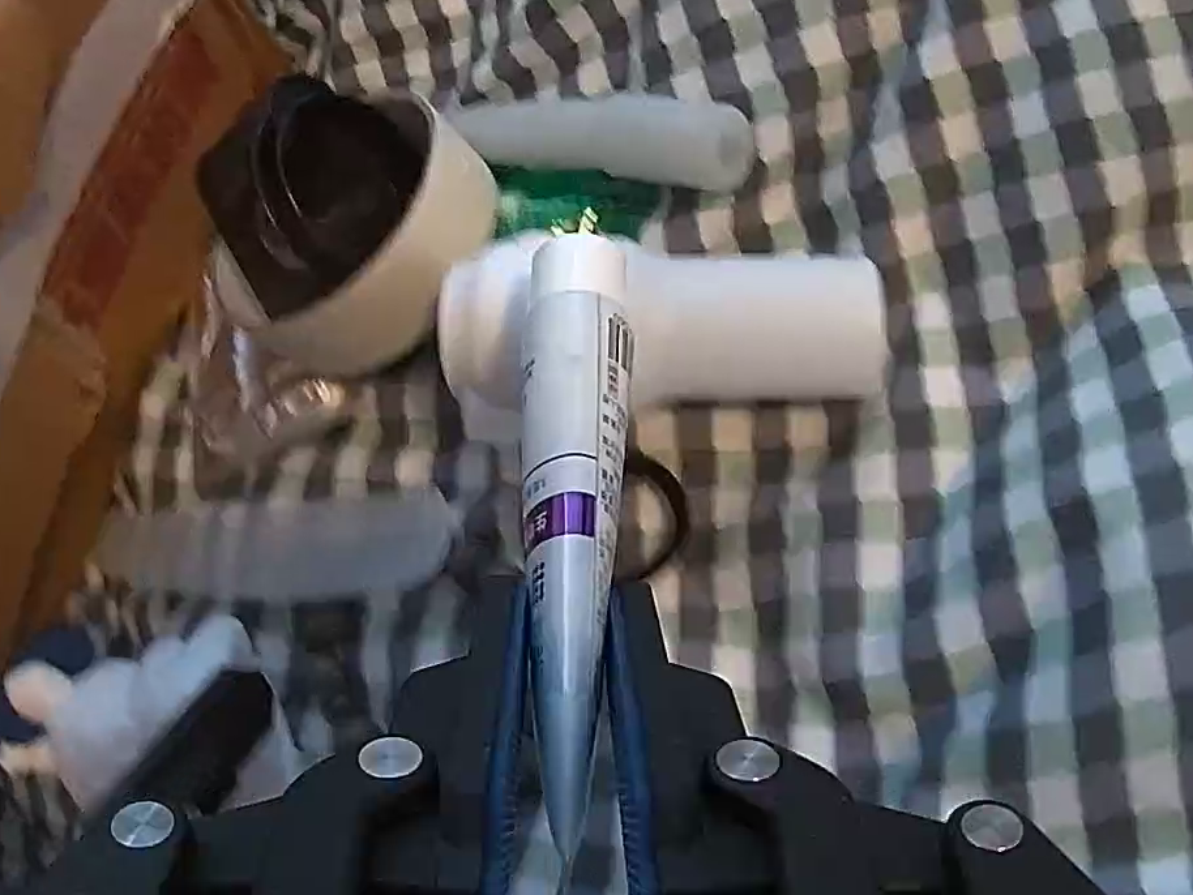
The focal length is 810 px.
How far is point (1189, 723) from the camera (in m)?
0.09
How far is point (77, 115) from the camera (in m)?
0.19
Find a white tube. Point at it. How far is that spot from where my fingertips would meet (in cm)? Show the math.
Where the fingertips would meet: at (570, 617), depth ≈ 12.9 cm
White tube: at (582, 518), depth ≈ 11.9 cm
Forward = object depth - fingertip depth = 11.9 - 12.9 = -1.0 cm
Right of the fingertips ≈ 0.2 cm
Down from the fingertips ≈ -1.8 cm
Distance = sqrt(forward^2 + right^2 + down^2) = sqrt((-1.0)^2 + 0.2^2 + (-1.8)^2) = 2.1 cm
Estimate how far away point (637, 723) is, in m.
0.09
